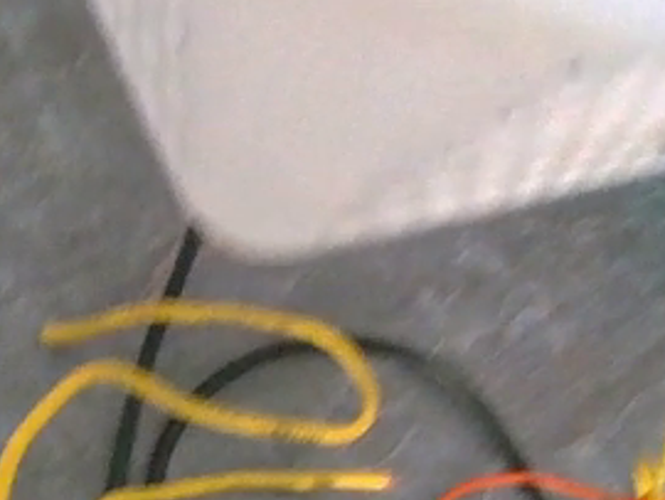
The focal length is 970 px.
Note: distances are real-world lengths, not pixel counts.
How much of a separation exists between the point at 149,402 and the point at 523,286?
0.344 ft

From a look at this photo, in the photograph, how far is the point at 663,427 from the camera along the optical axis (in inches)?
9.82

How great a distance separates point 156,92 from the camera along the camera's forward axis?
7.89 inches

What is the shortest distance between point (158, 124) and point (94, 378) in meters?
0.06

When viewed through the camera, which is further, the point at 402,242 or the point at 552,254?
the point at 552,254

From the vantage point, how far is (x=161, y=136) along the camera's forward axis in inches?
8.23

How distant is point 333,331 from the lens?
0.715ft

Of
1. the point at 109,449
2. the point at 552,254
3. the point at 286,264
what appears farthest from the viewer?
the point at 552,254

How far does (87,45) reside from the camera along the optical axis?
22.1cm

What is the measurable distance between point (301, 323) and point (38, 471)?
6.5 cm

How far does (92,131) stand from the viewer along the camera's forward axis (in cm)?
21.2

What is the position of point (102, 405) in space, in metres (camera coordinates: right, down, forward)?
(-0.045, 0.030, 0.187)

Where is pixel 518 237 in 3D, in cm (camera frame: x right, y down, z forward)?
(4.9, -0.3, 25.6)

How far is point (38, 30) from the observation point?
0.22 m

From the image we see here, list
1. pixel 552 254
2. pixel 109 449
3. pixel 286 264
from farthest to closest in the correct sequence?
1. pixel 552 254
2. pixel 286 264
3. pixel 109 449

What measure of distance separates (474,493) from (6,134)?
0.13 m

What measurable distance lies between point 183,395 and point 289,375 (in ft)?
0.08

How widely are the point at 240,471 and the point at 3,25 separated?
111 mm

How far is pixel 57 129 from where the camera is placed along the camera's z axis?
209 millimetres

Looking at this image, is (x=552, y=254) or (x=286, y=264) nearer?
(x=286, y=264)

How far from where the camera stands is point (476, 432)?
22.3cm

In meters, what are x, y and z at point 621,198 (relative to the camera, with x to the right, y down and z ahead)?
(0.083, -0.015, 0.281)
